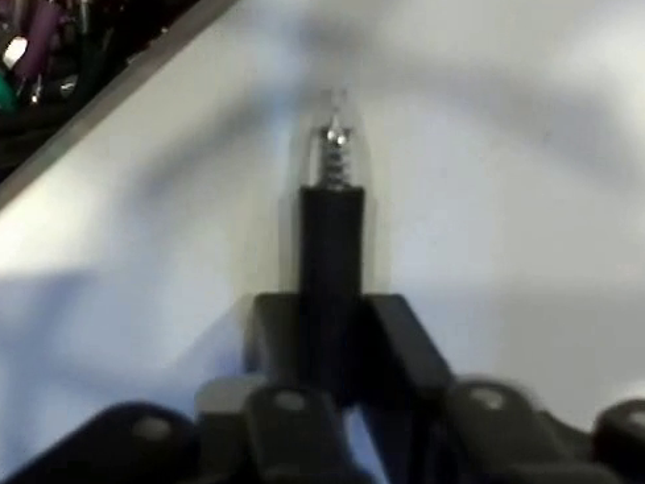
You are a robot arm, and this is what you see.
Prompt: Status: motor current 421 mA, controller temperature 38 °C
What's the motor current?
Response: 421 mA

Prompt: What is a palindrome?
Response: A palindrome is a word or phrase that reads the same forwards and backwards, such as "level".

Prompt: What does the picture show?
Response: A dark gripper holds a black, pen-like object with a clear tip and a visible spring over a white surface, with a cluster of dark and colourful items in the top left corner.

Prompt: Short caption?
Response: Gripper holding a black pen-like object

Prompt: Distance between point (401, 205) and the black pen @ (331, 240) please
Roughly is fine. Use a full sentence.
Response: The distance of point (401, 205) from the black pen @ (331, 240) is about 2 cm.

